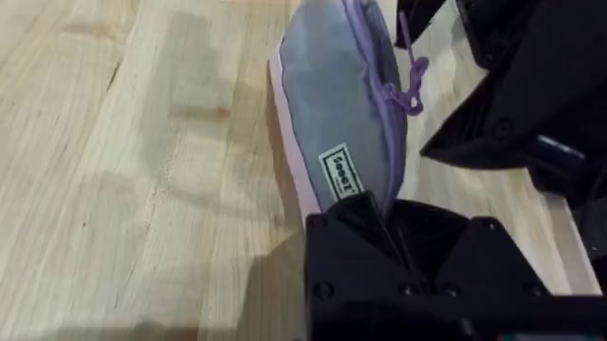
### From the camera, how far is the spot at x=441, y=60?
approx. 16.1 inches

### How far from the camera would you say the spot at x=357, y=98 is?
approx. 8.1 inches

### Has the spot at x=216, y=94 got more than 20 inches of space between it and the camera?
no

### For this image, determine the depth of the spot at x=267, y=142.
approx. 11.1 inches

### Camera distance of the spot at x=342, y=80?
approx. 8.3 inches

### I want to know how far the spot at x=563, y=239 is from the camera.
approx. 13.4 inches

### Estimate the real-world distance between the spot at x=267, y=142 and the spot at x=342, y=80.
approx. 3.7 inches

